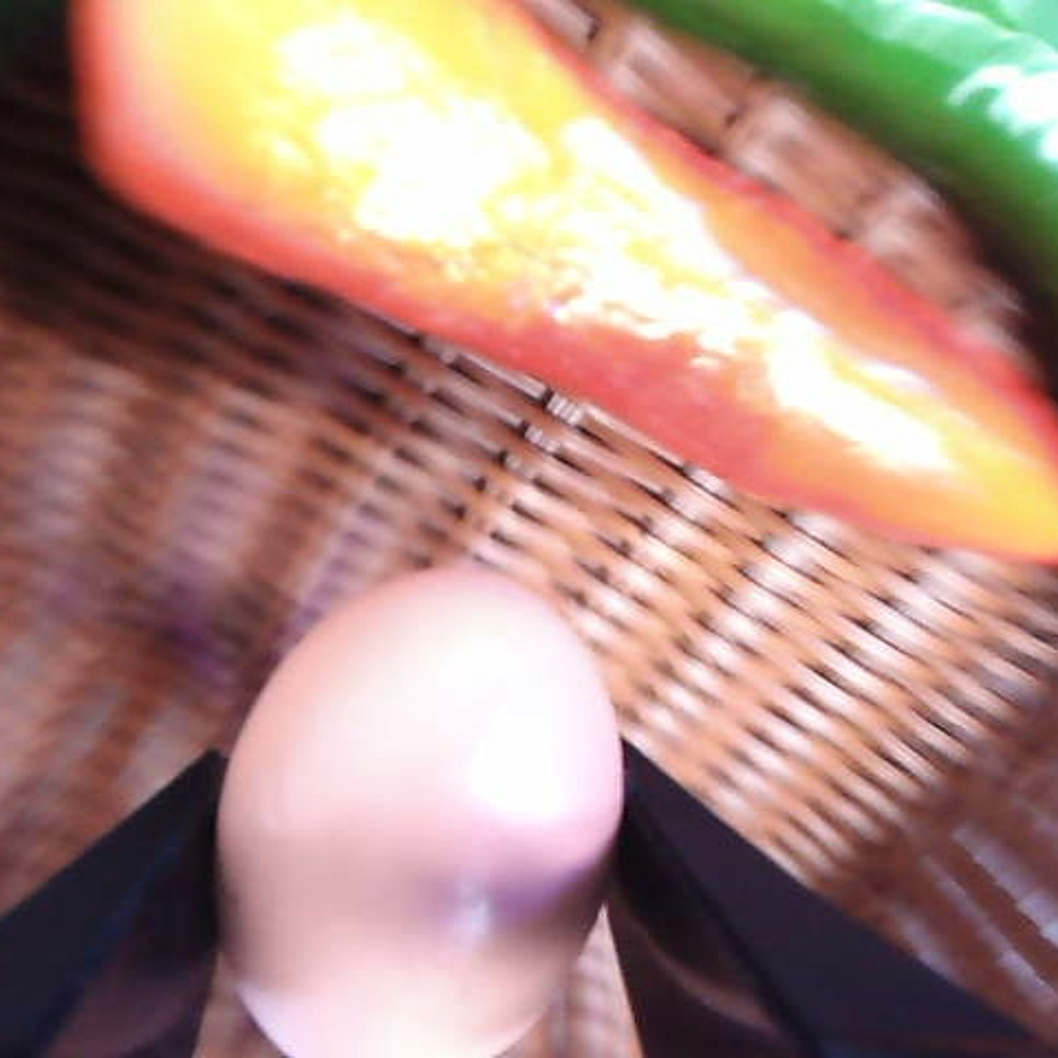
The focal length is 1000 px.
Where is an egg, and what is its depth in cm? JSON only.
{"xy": [424, 794], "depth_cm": 8.3}
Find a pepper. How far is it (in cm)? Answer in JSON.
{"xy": [404, 155], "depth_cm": 9.6}
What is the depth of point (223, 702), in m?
0.169
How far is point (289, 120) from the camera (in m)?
0.093
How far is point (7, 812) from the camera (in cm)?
17.9
